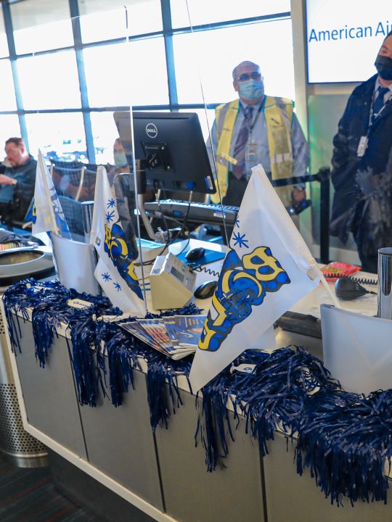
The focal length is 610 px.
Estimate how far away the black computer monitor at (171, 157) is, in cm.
213.1
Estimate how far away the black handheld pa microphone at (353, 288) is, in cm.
185.7
